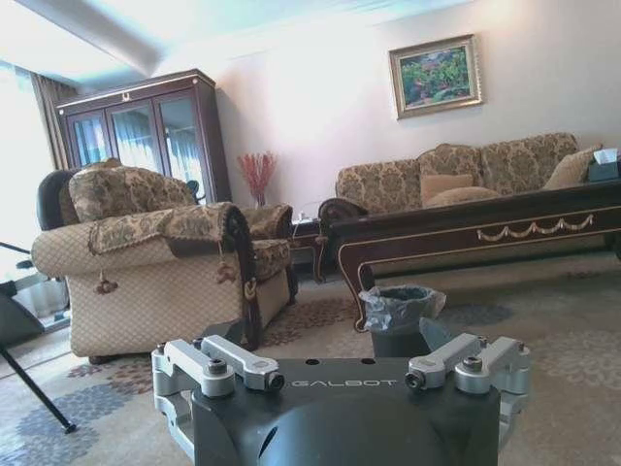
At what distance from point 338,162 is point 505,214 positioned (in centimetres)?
237.4

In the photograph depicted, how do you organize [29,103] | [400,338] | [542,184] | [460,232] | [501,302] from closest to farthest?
[400,338], [460,232], [501,302], [542,184], [29,103]

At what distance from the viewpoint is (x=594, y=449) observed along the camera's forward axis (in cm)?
78.0

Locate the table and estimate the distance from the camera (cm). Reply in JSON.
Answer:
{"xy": [466, 228], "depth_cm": 164.4}

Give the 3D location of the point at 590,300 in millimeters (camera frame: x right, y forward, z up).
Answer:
(1241, 1702, -274)

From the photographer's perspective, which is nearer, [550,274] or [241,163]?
[550,274]

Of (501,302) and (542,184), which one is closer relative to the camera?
(501,302)

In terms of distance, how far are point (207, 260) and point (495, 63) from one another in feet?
10.875

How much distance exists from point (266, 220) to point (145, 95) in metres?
2.199

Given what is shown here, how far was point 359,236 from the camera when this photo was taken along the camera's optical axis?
1.716 meters

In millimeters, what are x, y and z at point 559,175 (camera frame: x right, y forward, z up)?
(1900, 2934, 494)

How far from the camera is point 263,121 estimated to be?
3.916 metres

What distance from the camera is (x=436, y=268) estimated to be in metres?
2.882

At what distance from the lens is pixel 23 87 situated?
11.918 ft

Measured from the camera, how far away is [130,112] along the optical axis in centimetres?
370.9

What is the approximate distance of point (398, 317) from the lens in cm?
114.7

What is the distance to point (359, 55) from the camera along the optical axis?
3713 millimetres

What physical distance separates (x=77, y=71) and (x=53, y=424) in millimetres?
3649
